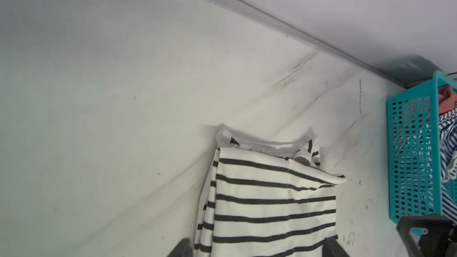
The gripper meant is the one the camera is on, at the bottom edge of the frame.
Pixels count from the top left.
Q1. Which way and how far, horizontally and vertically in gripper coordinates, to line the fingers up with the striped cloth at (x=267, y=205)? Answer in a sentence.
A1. You'd move 1.0 cm right and 10.1 cm down.

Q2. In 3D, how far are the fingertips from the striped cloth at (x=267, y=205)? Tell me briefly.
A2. 16.3 cm in a straight line.

